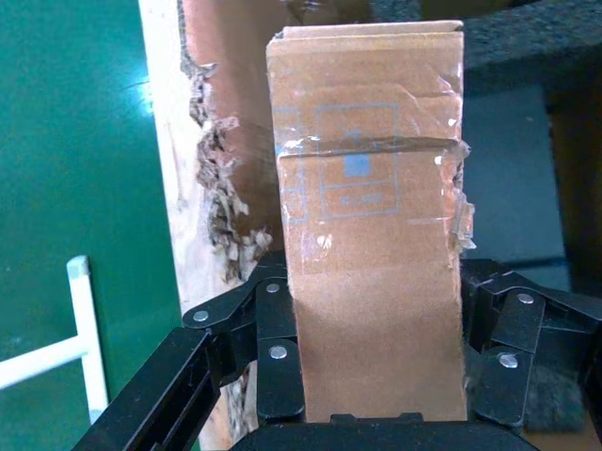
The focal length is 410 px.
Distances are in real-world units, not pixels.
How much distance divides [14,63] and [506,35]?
531 millimetres

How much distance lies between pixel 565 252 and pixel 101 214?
1.702 ft

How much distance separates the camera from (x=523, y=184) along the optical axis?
1.383ft

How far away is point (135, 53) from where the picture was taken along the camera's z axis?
45.0 cm

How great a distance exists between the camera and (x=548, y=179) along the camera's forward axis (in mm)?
415

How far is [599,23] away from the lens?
26.0 centimetres

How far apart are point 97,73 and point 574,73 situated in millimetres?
473

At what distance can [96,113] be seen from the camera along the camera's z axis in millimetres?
472

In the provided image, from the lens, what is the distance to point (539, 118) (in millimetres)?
412

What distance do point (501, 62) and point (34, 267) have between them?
1.803 ft

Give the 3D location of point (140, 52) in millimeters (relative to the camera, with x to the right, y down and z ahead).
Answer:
(-170, -186, 449)

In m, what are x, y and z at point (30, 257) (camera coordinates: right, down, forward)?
(-0.330, 0.040, 0.518)

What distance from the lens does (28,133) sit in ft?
1.652

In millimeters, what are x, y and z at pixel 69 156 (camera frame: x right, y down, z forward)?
(-267, -80, 489)

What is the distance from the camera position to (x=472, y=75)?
0.293 metres

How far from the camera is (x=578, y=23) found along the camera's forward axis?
0.864 feet

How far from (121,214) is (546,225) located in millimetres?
469

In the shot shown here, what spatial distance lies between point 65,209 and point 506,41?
0.487 meters
